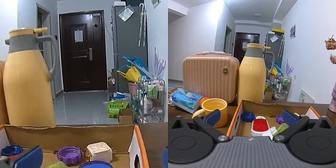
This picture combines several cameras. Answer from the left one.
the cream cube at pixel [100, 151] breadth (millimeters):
50
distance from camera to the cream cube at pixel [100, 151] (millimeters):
357
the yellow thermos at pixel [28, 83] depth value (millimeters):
449
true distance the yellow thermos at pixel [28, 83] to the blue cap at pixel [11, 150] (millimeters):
175
